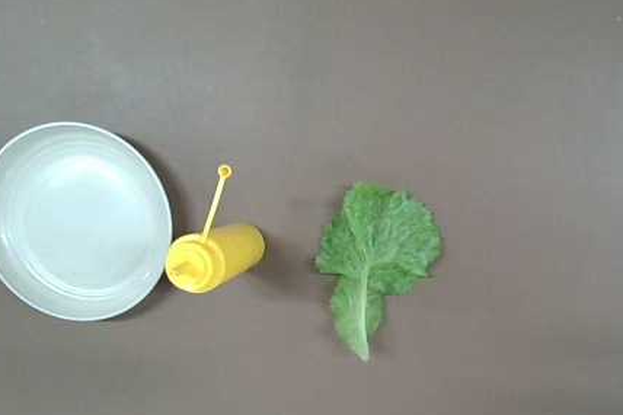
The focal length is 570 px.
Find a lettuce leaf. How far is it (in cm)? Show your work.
Pixel: (376, 258)
Edges: (332, 312), (412, 197)
Apparent size = sqrt((412 - 332)**2 + (312 - 197)**2) = 140 px
Actual size ~ 14.1 cm
Distance = focal length * actual size / apparent size = 570 * 14.1 / 140 = 57.4 cm
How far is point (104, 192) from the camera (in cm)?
57.4
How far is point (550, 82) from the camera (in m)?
0.550
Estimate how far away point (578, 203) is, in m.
0.569
